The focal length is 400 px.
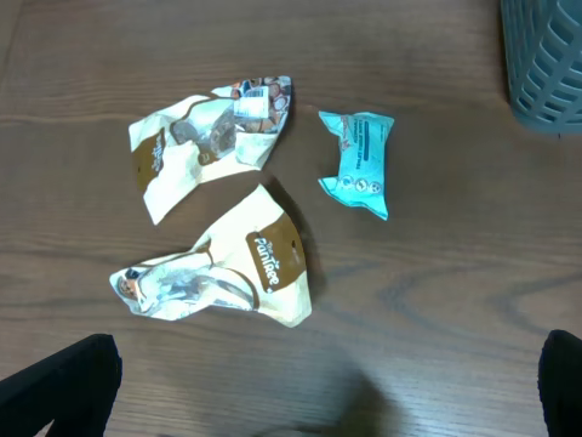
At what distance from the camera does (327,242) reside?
0.440m

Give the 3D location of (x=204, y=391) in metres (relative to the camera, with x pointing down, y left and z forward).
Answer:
(0.188, 0.094, 0.431)

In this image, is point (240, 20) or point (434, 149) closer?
point (434, 149)

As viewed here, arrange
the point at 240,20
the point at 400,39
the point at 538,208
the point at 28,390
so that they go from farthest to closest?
the point at 240,20 → the point at 400,39 → the point at 538,208 → the point at 28,390

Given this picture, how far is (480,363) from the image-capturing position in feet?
1.236

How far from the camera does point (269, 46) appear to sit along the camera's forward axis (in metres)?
0.522

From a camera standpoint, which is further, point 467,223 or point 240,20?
point 240,20

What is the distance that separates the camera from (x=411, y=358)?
392 millimetres

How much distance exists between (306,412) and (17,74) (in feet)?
2.089

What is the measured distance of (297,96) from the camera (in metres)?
0.493

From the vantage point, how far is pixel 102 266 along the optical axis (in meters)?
0.496

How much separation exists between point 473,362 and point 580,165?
0.234m

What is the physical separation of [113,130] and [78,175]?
0.076 m

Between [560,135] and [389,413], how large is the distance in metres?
0.343

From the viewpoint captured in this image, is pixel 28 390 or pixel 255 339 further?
pixel 255 339

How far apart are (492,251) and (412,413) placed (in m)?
0.181

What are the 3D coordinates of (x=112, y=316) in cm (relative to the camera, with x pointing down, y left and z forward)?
(11.7, 21.3, 47.7)

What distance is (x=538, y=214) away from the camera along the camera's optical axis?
397 millimetres

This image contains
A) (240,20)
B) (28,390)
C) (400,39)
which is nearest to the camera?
(28,390)

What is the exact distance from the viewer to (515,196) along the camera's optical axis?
40.6cm

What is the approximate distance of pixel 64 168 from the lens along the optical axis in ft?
1.795

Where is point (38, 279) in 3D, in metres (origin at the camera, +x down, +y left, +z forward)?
(0.079, 0.324, 0.513)

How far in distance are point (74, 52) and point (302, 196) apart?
0.427 m
